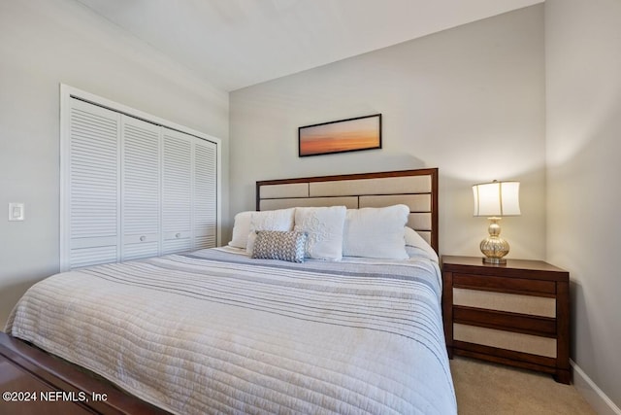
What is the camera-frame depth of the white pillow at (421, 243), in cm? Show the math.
Opposite edges: (404, 237), (438, 257)
Real span across the view ≈ 33.4 cm
Apparent span = sqrt((438 - 404)^2 + (257 - 237)^2) = 39 px
Focal length ≈ 260 px
Distance from the camera = focal length * real span / apparent span = 260 * 33.4 / 39 = 222.7 cm
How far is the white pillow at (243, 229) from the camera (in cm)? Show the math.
Opposite edges: (246, 211), (236, 247)
Real span across the view ≈ 36.8 cm
Apparent span = sqrt((246 - 236)^2 + (247 - 211)^2) = 37 px
Distance from the camera = focal length * real span / apparent span = 260 * 36.8 / 37 = 258.6 cm
